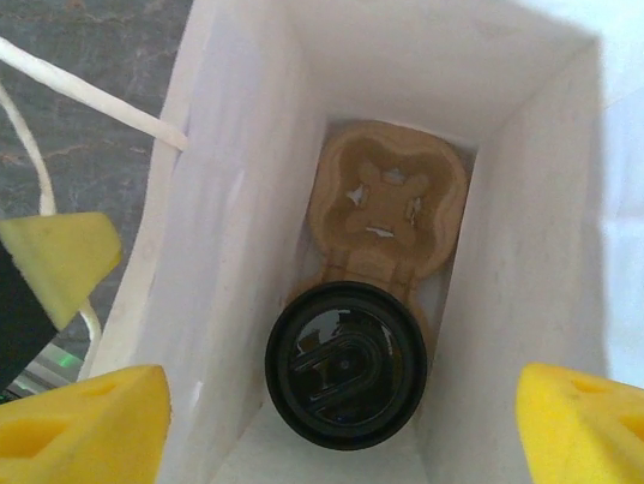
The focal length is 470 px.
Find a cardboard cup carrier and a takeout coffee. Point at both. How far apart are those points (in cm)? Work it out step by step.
Cardboard cup carrier: pixel (389, 195), depth ≈ 36.7 cm
Takeout coffee: pixel (347, 363), depth ≈ 26.2 cm
Offset across the image ≈ 10.3 cm
Depth offset = 36.7 - 26.2 = 10.5 cm
Distance = √(offset across the image² + depth offset²) = √(10.3² + 10.5²) = 14.7 cm
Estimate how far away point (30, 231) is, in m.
0.132
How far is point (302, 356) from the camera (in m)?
0.261
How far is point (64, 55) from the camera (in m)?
0.413
